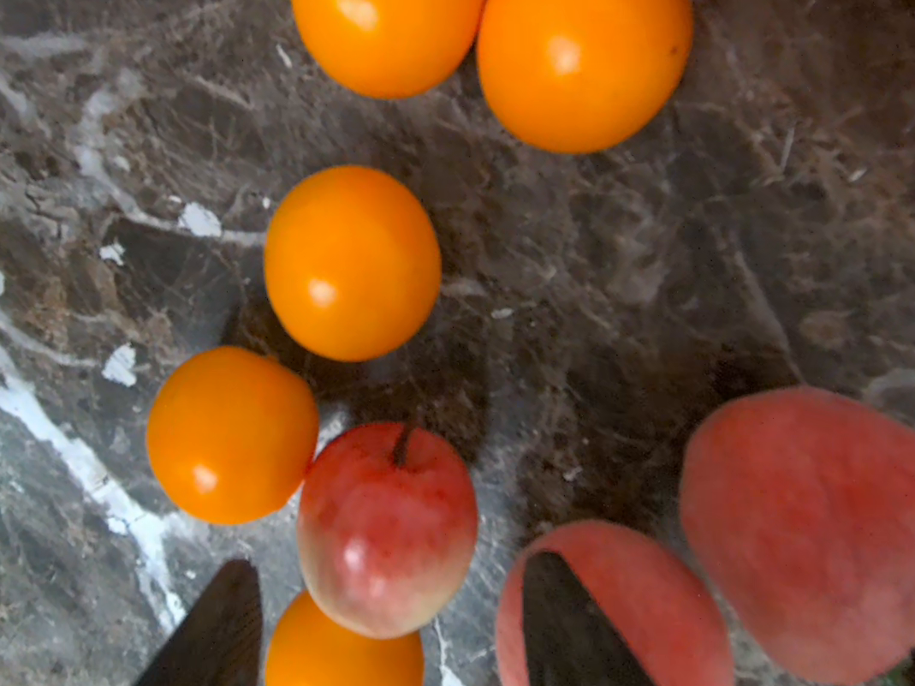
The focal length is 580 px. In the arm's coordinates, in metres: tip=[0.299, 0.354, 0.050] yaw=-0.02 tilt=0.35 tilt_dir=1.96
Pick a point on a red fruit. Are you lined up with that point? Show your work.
Red fruit: pixel (390, 511)
Spot straight below the gripper: (399, 568)
Error right in the image ≈ -0.002 m
Error up in the image ≈ 0.008 m
Image right, in the arm's axes = (cos(yaw), sin(yaw)) = (cos(-0.02), sin(-0.02)) = (1.000, -0.020)
Image up, in the arm's axes = (-sin(yaw), cos(yaw)) = (0.020, 1.000)
Move = error right × image right + error up × image up = -0.002 × (1.000, -0.020) + 0.008 × (0.020, 1.000) = (-0.002, 0.008) m
Goal = tip + move = (0.299, 0.354) + (-0.002, 0.008) = (0.297, 0.362) m
Length of the move = √((-0.002)² + 0.008²) = 0.008 m
Lined up (within 0.02 m)? 0.008 < 0.02, so yes
